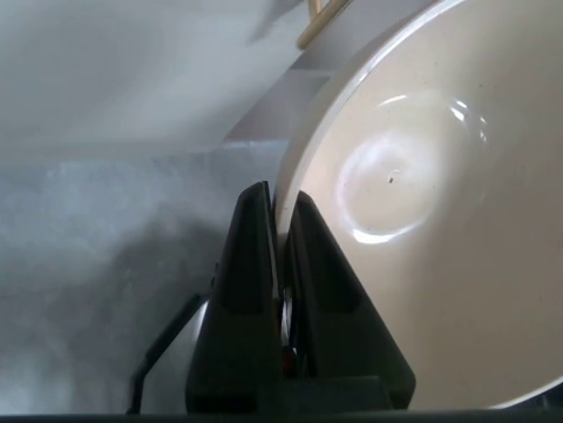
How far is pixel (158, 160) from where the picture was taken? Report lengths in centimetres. 77.9 centimetres
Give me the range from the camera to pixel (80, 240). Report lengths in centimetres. 70.6 centimetres
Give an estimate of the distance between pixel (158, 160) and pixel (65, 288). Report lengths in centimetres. 31.0 centimetres
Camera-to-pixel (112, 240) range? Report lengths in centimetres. 72.9 centimetres
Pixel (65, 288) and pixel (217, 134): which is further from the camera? pixel (65, 288)
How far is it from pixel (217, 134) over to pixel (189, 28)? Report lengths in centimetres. 32.8 centimetres
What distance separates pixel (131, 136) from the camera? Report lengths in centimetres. 51.2 centimetres
